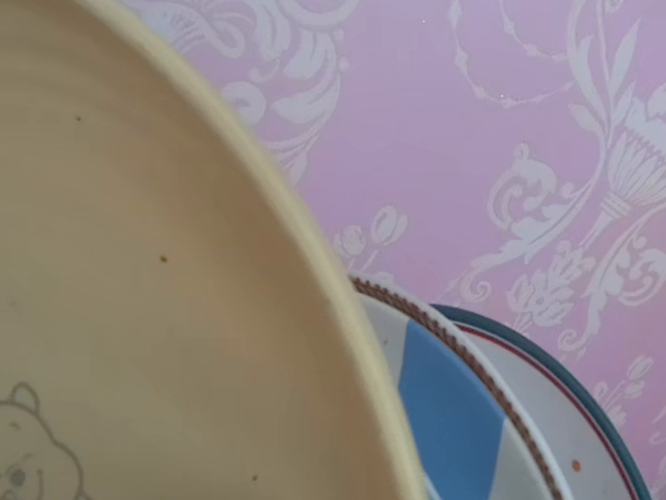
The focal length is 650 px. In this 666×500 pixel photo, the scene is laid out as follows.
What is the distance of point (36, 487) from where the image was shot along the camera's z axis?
13.8 centimetres

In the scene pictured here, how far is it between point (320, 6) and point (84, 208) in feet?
0.747

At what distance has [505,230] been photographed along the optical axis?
401mm

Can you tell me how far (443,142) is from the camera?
36.3 centimetres

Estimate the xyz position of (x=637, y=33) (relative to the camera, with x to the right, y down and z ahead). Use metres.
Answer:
(0.176, -0.116, 0.348)

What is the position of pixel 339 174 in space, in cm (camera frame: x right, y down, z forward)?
(0.6, -3.9, 36.3)

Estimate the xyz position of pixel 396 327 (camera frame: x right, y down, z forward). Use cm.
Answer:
(1.8, 1.9, 17.2)

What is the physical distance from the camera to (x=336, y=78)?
0.335 meters

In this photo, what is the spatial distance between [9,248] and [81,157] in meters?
0.027

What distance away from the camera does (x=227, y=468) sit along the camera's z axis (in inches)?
4.69

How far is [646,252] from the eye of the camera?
1.424 ft

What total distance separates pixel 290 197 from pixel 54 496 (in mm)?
90

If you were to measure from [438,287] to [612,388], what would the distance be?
0.199 meters

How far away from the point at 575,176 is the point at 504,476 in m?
0.284

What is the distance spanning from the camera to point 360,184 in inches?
14.45

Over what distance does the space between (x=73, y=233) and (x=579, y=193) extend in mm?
347

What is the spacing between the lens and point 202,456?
0.122 meters

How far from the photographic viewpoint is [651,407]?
523 millimetres
